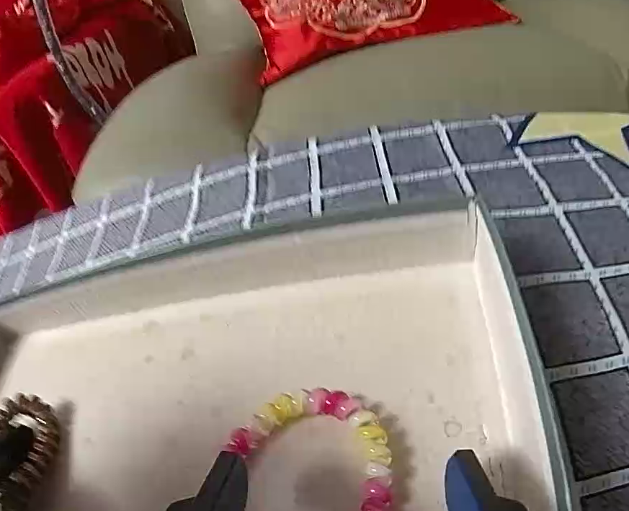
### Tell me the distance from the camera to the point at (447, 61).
52.2 cm

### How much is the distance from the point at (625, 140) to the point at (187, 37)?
136.2 cm

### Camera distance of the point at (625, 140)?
22.0 cm

